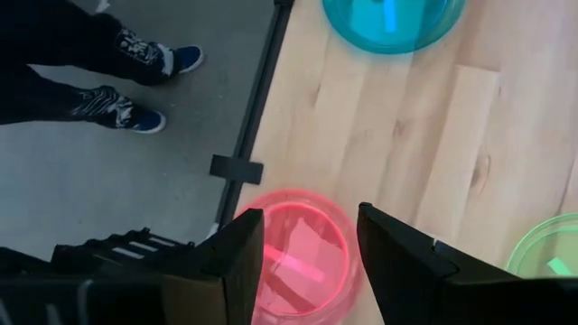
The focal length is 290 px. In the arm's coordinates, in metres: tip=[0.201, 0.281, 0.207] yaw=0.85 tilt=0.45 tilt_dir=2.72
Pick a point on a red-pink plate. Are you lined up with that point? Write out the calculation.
Red-pink plate: at (302, 262)
Spot straight below the gripper: (324, 193)
Error right in the picture ≈ -0.024 m
Error up in the picture ≈ -0.077 m
Picture right, in the arm's axes = (cos(yaw), sin(yaw)) = (cos(0.85), sin(0.85)) = (0.660, 0.751)
Picture up, in the arm's axes = (-sin(yaw), cos(yaw)) = (-0.751, 0.660)
Move = error right * picture right + error up * picture up = -0.024 * (0.660, 0.751) + (-0.077) * (-0.751, 0.660) = (0.042, -0.069) m
Target = tip + move = (0.201, 0.281) + (0.042, -0.069) = (0.243, 0.212) m
Length of the move = sqrt(0.042^2 + (-0.069)^2) = 0.081 m
Lined up (within 0.02 m)? 0.081 >= 0.02, so no
